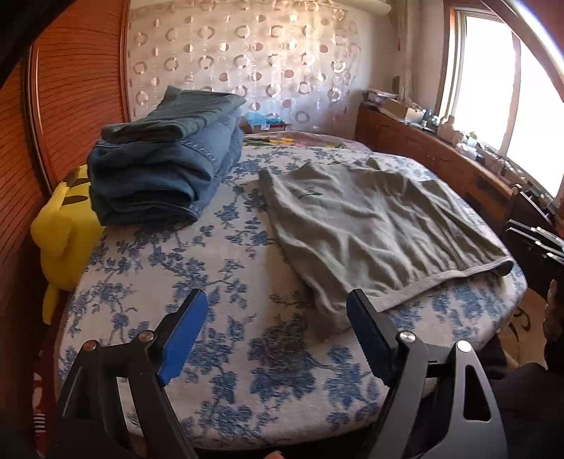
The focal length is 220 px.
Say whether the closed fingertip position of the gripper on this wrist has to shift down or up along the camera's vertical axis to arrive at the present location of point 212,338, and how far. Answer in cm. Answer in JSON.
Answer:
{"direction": "down", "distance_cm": 3.7}

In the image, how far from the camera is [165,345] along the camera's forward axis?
0.065m

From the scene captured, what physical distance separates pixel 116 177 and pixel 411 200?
0.400 m

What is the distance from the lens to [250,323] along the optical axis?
0.509 ft

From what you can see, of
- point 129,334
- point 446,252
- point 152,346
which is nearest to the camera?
point 152,346

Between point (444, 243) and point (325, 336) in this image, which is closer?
point (325, 336)

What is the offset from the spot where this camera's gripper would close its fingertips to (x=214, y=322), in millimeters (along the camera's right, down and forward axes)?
(-47, 28, 22)

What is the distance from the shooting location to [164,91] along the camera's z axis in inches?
56.79

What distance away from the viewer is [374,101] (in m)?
1.707

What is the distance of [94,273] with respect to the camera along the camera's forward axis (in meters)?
0.166

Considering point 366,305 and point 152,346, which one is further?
point 366,305

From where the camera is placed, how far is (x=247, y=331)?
150 mm

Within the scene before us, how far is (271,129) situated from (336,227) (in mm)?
1781

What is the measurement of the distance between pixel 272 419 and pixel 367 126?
7.669 ft

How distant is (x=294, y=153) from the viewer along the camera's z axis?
1.344 feet

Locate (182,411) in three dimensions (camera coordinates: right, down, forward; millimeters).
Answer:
(-60, 110, 98)

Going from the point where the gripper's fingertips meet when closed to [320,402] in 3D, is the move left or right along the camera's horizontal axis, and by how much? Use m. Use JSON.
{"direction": "right", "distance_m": 0.029}

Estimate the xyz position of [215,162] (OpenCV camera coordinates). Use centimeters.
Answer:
(-6.6, -8.2, 22.1)

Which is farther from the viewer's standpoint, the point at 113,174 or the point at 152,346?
the point at 113,174

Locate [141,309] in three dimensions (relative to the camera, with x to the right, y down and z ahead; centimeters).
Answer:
(-11.1, 5.8, 15.0)

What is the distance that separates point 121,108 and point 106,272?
1.114 metres

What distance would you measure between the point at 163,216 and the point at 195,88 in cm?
192.5

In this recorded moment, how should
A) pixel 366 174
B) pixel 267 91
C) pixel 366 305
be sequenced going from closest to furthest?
pixel 366 305 < pixel 366 174 < pixel 267 91

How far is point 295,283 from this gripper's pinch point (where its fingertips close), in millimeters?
58

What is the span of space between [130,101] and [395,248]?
2.272m

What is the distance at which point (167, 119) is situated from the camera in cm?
18.4

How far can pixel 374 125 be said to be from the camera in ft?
5.737
